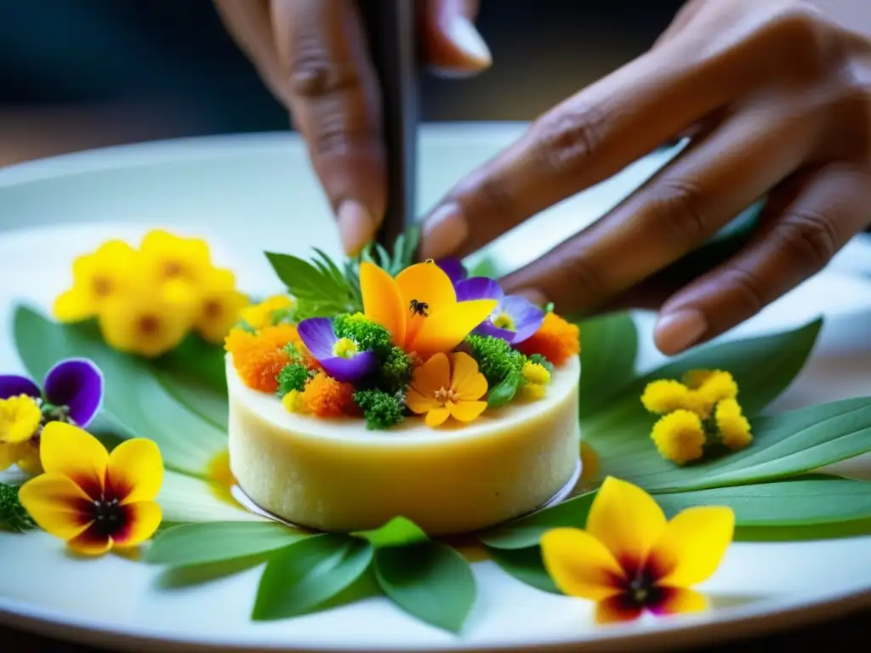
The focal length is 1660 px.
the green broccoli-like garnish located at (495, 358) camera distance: 0.39 metres
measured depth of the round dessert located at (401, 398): 0.39 metres
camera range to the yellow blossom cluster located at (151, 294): 0.48 metres
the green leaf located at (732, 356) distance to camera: 0.46 metres
